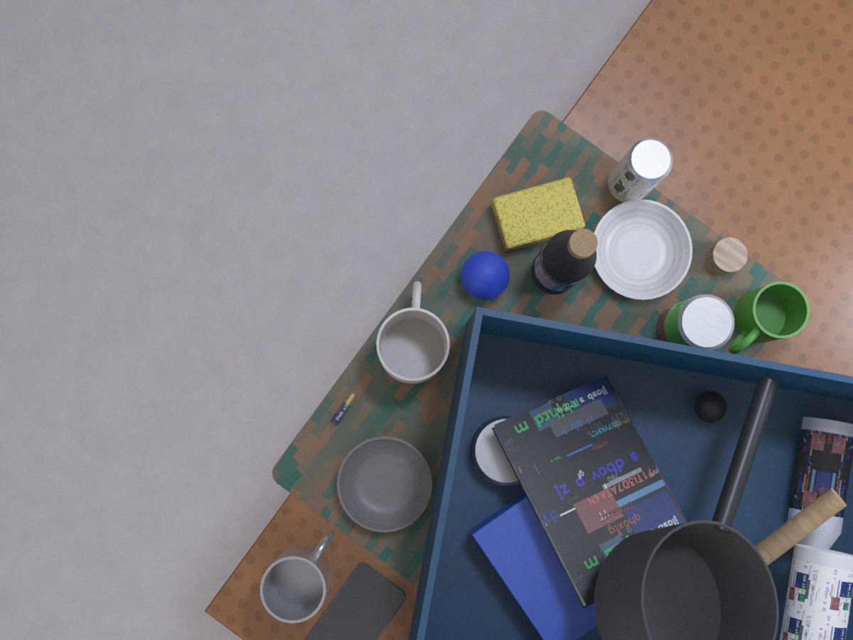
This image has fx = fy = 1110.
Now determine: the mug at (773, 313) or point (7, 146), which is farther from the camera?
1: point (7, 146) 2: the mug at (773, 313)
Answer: 1
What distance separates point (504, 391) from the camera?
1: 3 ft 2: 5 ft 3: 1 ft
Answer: 2
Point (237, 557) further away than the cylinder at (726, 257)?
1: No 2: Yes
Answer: 2
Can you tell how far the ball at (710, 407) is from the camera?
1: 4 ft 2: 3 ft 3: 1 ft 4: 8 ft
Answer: 1
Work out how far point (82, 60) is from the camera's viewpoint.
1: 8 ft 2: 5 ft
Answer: 1
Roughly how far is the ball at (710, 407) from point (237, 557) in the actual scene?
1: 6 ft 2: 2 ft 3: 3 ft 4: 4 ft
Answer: 4
